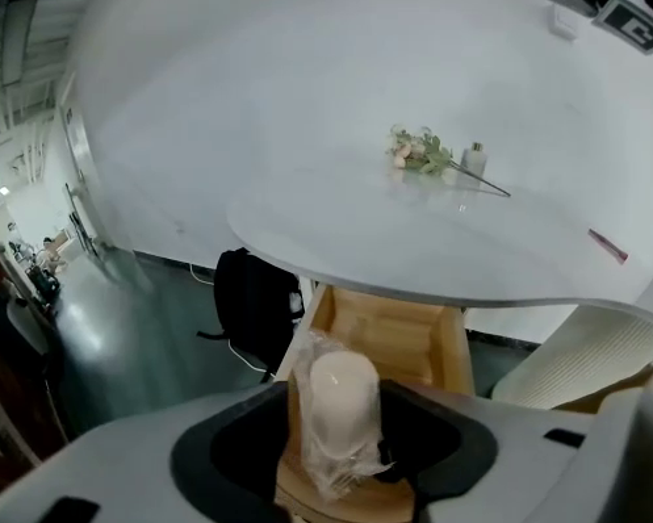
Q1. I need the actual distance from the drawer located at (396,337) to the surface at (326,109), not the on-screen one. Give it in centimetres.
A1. The distance is about 68.5 centimetres.

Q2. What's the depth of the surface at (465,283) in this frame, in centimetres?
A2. About 12.2 centimetres from the camera.

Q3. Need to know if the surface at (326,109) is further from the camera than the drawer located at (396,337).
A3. yes

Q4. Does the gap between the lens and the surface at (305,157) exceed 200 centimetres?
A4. no

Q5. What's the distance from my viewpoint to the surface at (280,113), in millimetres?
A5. About 616 millimetres from the camera.

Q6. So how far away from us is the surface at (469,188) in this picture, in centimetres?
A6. The surface at (469,188) sits about 37.0 centimetres away.

